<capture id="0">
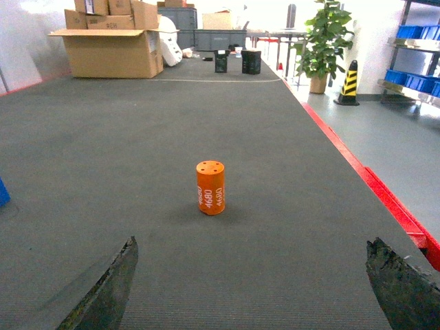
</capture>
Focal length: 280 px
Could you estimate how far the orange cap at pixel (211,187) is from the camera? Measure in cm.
42.5 cm
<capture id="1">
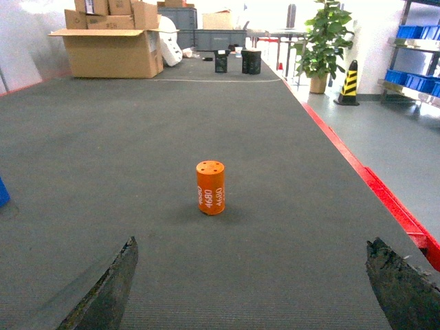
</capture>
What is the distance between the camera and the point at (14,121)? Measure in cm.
88.1 cm
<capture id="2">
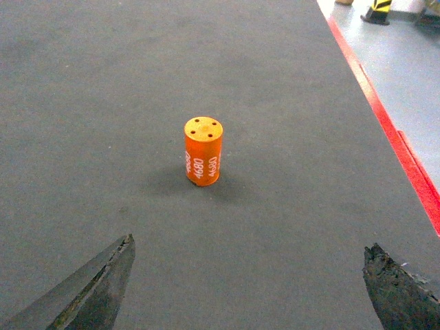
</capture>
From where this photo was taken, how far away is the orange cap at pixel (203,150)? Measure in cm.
31.3 cm
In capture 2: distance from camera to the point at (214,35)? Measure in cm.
73.3 cm
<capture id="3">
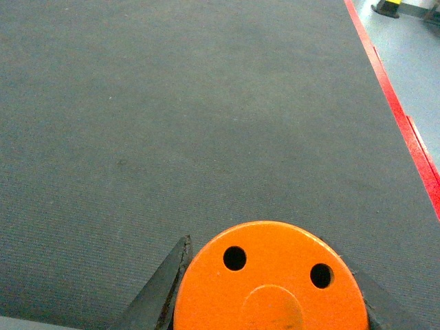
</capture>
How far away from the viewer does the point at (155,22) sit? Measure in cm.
53.0 cm
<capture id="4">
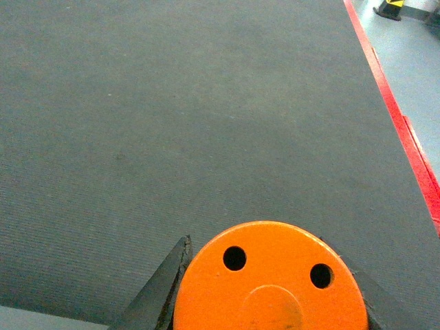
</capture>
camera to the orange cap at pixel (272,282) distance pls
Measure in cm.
6.6 cm
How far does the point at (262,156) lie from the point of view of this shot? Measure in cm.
35.1 cm
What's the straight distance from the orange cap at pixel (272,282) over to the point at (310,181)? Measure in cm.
28.8 cm
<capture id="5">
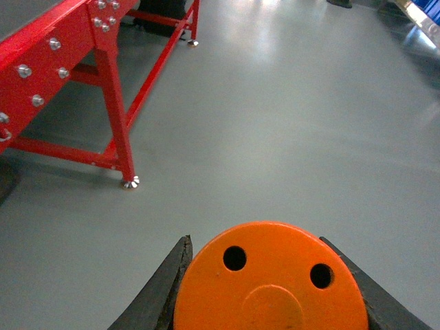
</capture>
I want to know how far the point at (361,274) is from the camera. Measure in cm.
7.5 cm
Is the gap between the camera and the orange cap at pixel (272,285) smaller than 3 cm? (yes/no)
No
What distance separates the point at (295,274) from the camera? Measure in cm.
6.6 cm
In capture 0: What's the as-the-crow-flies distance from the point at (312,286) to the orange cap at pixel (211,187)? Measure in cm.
19.4 cm
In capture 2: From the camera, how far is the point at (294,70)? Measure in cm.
62.5 cm
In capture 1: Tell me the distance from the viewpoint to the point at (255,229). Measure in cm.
41.9 cm
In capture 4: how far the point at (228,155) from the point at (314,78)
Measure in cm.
28.0 cm
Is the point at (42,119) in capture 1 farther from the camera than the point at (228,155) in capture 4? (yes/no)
Yes
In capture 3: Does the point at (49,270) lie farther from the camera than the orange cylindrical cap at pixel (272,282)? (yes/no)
Yes
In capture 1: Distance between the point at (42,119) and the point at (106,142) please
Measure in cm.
34.2 cm
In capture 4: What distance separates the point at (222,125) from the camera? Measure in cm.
37.3 cm
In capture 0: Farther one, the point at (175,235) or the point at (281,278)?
The point at (175,235)
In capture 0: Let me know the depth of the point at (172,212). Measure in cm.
45.8 cm
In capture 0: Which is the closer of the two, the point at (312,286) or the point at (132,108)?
The point at (312,286)
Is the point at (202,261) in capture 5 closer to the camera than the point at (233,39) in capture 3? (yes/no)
Yes
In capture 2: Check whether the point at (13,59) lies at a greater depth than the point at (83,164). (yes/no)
Yes
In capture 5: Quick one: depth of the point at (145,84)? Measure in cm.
149.3 cm
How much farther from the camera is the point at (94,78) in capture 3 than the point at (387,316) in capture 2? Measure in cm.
30.2 cm
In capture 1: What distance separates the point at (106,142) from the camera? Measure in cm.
72.8 cm
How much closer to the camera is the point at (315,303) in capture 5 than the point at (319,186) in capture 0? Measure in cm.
47.2 cm
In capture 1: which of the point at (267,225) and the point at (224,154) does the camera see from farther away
The point at (224,154)
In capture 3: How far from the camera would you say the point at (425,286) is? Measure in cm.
27.1 cm
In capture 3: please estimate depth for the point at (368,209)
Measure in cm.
32.2 cm
